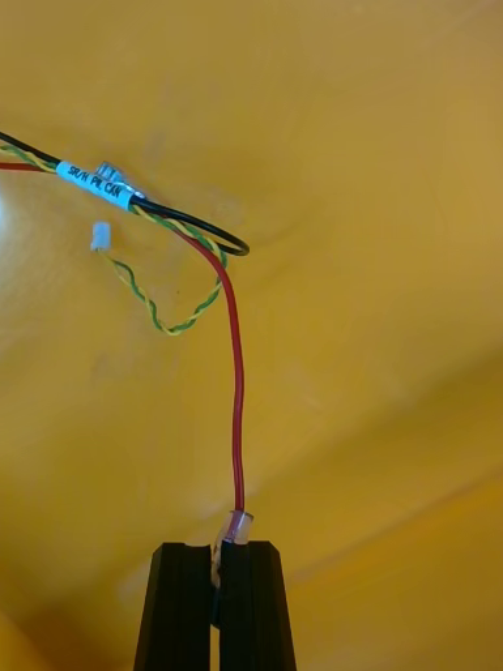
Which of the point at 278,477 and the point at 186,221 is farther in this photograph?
the point at 278,477

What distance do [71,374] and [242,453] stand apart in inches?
2.57

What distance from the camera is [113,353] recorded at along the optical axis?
0.563ft

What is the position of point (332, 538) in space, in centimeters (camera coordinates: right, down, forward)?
(2.9, 7.4, 19.4)

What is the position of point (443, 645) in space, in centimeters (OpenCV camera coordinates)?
(5.3, 8.6, 15.1)

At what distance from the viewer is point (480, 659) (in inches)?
5.60

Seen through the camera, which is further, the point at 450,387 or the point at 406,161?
the point at 450,387

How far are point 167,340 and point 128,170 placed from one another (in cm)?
5.6

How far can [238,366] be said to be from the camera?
173mm

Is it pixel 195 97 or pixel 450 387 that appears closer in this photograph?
pixel 195 97

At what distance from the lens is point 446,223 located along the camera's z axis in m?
0.159

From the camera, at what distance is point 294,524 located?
0.192 m

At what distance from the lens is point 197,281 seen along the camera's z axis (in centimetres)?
16.4

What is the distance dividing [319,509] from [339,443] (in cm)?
2.7

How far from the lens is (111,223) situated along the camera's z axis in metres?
0.158

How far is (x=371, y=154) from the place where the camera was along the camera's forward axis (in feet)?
0.499

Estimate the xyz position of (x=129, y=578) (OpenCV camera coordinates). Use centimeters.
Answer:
(-4.7, 9.4, 20.1)

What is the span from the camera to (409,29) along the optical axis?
5.57 inches

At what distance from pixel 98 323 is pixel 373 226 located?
9.3 cm

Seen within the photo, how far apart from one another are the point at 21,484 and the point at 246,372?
9.5cm

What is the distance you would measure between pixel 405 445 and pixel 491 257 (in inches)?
2.69

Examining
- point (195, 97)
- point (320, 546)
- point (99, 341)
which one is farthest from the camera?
point (320, 546)

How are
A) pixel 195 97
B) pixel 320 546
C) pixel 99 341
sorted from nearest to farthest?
pixel 195 97, pixel 99 341, pixel 320 546
